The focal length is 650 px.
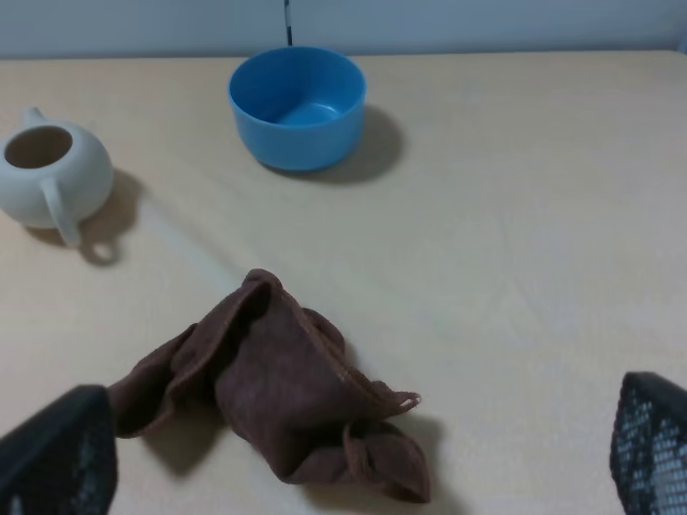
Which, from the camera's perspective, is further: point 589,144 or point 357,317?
point 589,144

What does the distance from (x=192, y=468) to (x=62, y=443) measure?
308mm

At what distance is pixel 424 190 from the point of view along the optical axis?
547 millimetres

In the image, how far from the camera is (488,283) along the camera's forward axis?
0.481 metres

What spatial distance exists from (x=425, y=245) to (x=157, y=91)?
31.8cm

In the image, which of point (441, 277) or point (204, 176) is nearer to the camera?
point (441, 277)

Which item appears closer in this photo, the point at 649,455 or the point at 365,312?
the point at 649,455

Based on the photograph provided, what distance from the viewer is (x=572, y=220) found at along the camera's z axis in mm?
526

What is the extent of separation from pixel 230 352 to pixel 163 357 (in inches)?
1.53

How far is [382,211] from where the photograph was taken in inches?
20.88

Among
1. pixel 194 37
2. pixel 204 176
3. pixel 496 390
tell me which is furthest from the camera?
pixel 194 37

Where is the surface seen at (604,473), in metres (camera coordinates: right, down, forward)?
(0.153, 0.127, 0.390)

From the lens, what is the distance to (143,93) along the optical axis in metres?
0.637

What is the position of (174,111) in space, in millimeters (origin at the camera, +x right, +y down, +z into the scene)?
(-162, -139, 620)

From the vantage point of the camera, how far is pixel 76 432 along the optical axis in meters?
0.096

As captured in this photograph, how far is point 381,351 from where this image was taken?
0.438 meters

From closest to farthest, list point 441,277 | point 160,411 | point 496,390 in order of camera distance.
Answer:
point 160,411, point 496,390, point 441,277

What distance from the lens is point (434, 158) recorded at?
577mm

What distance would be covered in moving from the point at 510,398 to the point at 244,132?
297mm

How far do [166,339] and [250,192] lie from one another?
156mm

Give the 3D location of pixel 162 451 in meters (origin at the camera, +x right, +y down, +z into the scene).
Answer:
(-0.108, 0.114, 0.389)

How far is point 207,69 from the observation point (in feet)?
2.188

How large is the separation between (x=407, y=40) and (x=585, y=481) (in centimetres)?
47.6
